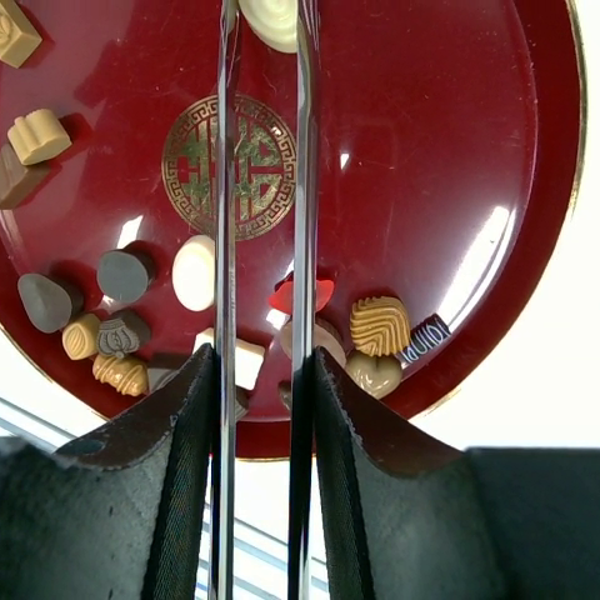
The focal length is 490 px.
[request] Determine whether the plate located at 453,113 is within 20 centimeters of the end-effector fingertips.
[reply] Yes
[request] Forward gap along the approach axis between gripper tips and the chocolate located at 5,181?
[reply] 4.8 inches
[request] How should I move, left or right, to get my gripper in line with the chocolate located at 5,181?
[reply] Left
